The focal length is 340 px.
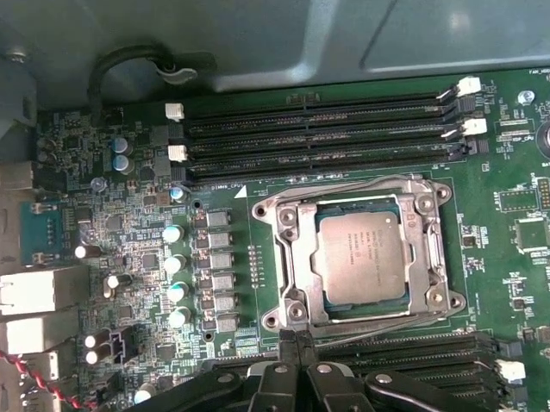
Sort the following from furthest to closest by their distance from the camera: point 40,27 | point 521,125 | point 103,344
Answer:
point 521,125, point 103,344, point 40,27

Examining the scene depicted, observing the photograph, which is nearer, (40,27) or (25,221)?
(40,27)

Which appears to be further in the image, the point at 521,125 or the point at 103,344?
the point at 521,125

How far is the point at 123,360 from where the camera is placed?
15.6cm

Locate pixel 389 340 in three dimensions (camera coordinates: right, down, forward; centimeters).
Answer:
(5.7, 6.7, 16.8)

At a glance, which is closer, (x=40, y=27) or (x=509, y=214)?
(x=40, y=27)

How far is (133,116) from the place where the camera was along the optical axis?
0.179 metres

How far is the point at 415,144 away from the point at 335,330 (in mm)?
103

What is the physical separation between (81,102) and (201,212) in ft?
0.277

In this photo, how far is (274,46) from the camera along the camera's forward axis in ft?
0.495

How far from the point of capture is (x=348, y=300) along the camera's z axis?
0.164m

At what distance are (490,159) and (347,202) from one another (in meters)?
0.081

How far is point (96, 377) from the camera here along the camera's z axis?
6.52 inches

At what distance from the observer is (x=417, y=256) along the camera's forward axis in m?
0.167

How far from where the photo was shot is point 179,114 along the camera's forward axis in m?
0.158

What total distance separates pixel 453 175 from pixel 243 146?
0.111 meters

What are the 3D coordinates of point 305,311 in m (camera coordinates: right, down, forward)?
(0.015, 0.051, 0.165)

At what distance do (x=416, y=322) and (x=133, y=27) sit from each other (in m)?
0.180

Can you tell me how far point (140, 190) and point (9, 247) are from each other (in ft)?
0.205

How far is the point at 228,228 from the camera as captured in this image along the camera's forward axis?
172mm

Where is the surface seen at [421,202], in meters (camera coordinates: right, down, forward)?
(0.073, -0.001, 0.169)

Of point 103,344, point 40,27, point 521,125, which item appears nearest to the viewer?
point 40,27

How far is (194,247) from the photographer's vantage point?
17.3 centimetres
